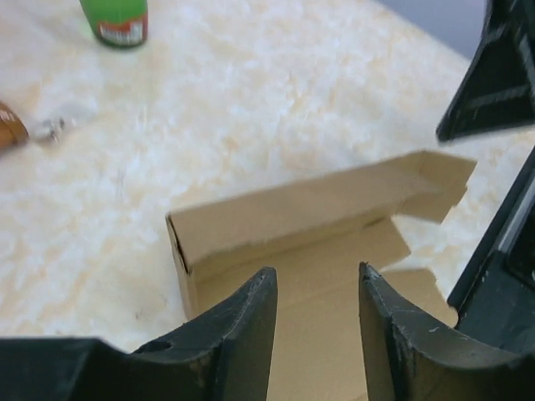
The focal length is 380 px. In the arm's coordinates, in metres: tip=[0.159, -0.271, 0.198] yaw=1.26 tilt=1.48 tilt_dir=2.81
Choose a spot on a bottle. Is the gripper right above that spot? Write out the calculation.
Bottle: at (117, 15)
Going straight down, the gripper lands at: (266, 380)
Offset right in the picture ~ -0.197 m
Offset up in the picture ~ 0.347 m
Picture right, in the arm's axes = (cos(yaw), sin(yaw)) = (cos(1.26), sin(1.26)) = (0.306, 0.952)
Picture up, in the arm's axes = (-sin(yaw), cos(yaw)) = (-0.952, 0.306)
Move = offset right * picture right + offset up * picture up = -0.197 * (0.306, 0.952) + 0.347 * (-0.952, 0.306) = (-0.391, -0.081) m
Target = tip + move = (0.159, -0.271) + (-0.391, -0.081) = (-0.232, -0.352) m
Distance to move = sqrt((-0.391)**2 + (-0.081)**2) = 0.399 m
Lined up (within 0.02 m)? 0.399 >= 0.02, so no
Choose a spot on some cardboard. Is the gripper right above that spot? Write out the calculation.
Cardboard: at (301, 211)
Going straight down, the gripper lands at: (266, 380)
Offset right in the picture ~ 0.007 m
Offset up in the picture ~ 0.093 m
Picture right, in the arm's axes = (cos(yaw), sin(yaw)) = (cos(1.26), sin(1.26)) = (0.306, 0.952)
Picture up, in the arm's axes = (-sin(yaw), cos(yaw)) = (-0.952, 0.306)
Move = offset right * picture right + offset up * picture up = 0.007 * (0.306, 0.952) + 0.093 * (-0.952, 0.306) = (-0.086, 0.035) m
Target = tip + move = (0.159, -0.271) + (-0.086, 0.035) = (0.073, -0.236) m
Distance to move = sqrt((-0.086)**2 + 0.035**2) = 0.093 m
Lined up (within 0.02 m)? 0.093 >= 0.02, so no
